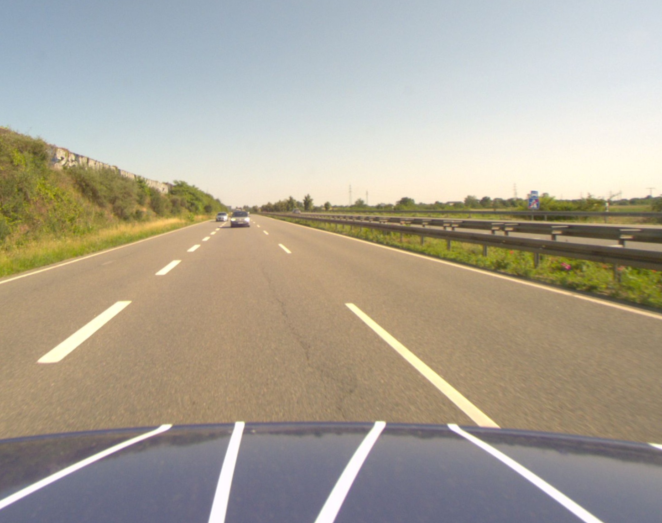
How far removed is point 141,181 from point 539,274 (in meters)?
52.4

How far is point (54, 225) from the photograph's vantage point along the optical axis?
1968cm

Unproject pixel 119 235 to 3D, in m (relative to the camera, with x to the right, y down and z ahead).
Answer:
(-11.80, -1.34, 21.23)

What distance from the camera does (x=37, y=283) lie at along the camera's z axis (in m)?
9.27

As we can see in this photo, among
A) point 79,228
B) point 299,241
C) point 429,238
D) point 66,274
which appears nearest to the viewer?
point 66,274

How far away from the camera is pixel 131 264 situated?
12595 mm

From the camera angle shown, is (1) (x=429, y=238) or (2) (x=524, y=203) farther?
(2) (x=524, y=203)

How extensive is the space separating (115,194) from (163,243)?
14837mm

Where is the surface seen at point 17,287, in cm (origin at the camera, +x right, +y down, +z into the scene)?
(-760, 70, 883)

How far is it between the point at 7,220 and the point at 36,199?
5793 millimetres

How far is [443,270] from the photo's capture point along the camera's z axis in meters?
10.6

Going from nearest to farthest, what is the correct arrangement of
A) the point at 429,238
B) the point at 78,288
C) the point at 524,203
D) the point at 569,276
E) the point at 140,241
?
the point at 78,288 < the point at 569,276 < the point at 429,238 < the point at 140,241 < the point at 524,203

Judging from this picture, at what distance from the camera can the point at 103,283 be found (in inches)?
365

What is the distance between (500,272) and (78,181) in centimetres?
3012

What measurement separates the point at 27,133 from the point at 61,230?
8077 millimetres

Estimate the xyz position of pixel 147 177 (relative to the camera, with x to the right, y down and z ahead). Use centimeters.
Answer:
(-2958, -1326, 6107)

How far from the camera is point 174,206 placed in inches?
2379

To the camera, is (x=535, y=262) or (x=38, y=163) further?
(x=38, y=163)

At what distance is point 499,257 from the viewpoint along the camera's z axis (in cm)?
1252

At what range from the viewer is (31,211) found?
727 inches

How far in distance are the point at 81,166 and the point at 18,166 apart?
11.0 meters

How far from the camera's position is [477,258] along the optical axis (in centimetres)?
1237
